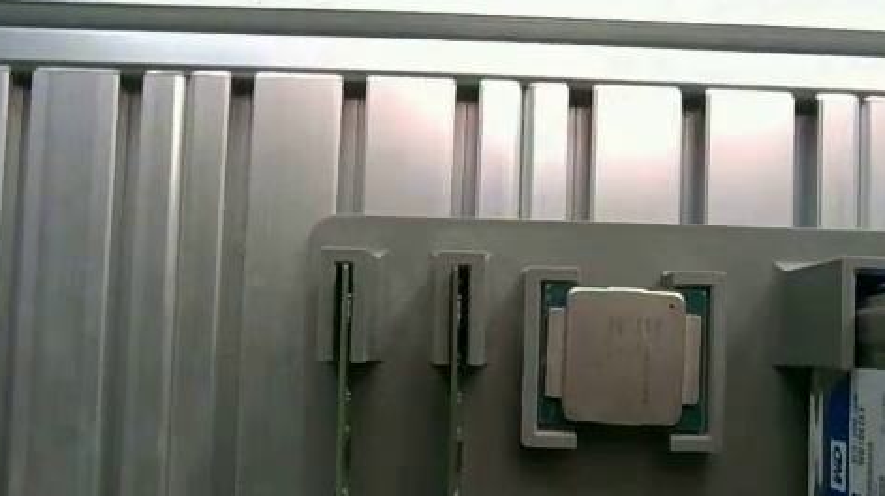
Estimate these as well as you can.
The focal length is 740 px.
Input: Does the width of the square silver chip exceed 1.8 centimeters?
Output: Yes
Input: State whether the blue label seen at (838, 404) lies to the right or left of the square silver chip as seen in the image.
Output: Right
